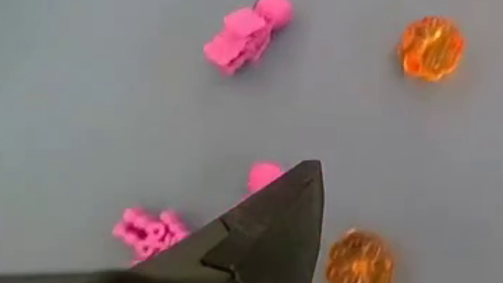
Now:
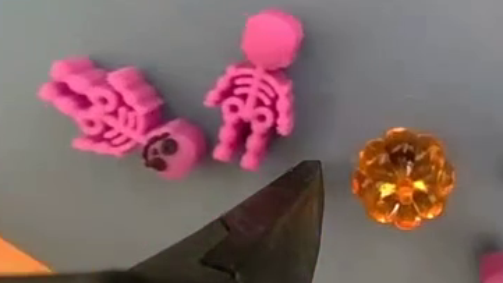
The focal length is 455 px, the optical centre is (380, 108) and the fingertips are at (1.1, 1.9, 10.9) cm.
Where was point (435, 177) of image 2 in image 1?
[382, 260]
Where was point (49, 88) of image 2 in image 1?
[120, 227]
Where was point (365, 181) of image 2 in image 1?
[333, 270]
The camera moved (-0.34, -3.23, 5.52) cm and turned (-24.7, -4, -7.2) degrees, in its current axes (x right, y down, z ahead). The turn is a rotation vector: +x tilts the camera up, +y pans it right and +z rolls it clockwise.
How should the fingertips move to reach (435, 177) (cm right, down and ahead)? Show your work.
In image 1: (382, 260)
Lens distortion: small
With the camera's turn undone = (382, 260) rotated by (24.7, 4, 7.2) degrees = (407, 60)
Disparity in y = 60 − 177 = -117 px
Pixels from centre = 60 − 108 = -48 px
Depth = (focal length × move down − pixels from centre × move ahead) / disparity = (455 × (-3.23) − (-48) × 5.52) / (-117) = (-1469.65 − (-264.96)) / (-117) = -1204.69 / (-117) = 10.3 cm
Right of the camera = (x − centre x) × depth / focal length = (435 − 380) × 10.3 / 455 = 1.2 cm
Down from the camera = (y − centre y) × depth / focal length = (177 − 108) × 10.3 / 455 = 1.6 cm
Offset = (right, down, depth) − fingertips = (1.2, 1.6, 10.3) − (1.1, 1.9, 10.9) = (0.1, -0.3, -0.6) cm
Is that point where the fingertips would close? yes
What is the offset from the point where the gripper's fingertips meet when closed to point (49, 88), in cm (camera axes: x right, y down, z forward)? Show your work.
In image 1: (120, 227)
Lens distortion: small
With the camera's turn undone = (120, 227) rotated by (24.7, 4, 7.2) degrees = (161, -3)
Disparity in x = 161 − 49 = 112 px
Pixels from centre = 161 − 380 = -219 px
Depth = (focal length × move right − pixels from centre × move ahead) / disparity = (455 × (-0.34) − (-219) × 5.52) / 112 = (-154.7 − (-1208.88)) / 112 = 1054.18 / 112 = 9.4 cm
Right of the camera = (x − centre x) × depth / focal length = (49 − 380) × 9.4 / 455 = -6.8 cm
Down from the camera = (y − centre y) × depth / focal length = (88 − 108) × 9.4 / 455 = -0.4 cm
Offset = (right, down, depth) − fingertips = (-6.8, -0.4, 9.4) − (1.1, 1.9, 10.9) = (-7.9, -2.3, -1.5) cm
Is that point where the fingertips would close? no
